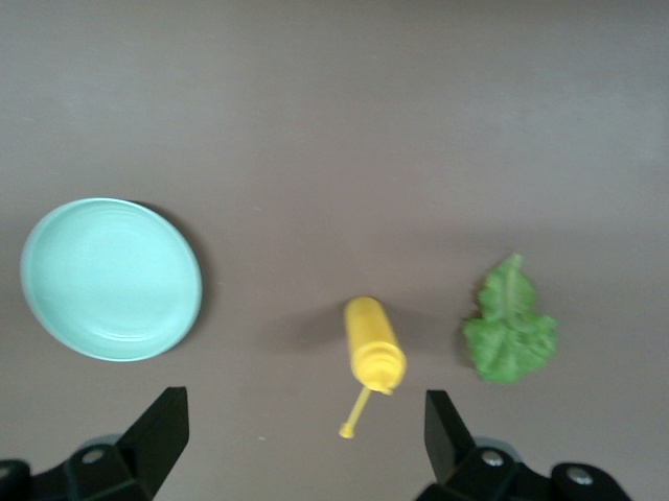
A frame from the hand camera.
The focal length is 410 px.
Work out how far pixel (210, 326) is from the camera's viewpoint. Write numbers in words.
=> Fifty-one centimetres
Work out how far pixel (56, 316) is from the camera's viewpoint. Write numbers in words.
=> Forty-eight centimetres
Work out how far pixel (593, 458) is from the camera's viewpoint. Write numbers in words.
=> Fifty-eight centimetres
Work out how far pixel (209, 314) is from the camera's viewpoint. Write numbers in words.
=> Fifty centimetres
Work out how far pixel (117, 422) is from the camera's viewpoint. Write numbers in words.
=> Fifty-four centimetres
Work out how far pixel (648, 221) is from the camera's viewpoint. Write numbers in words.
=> Forty-nine centimetres
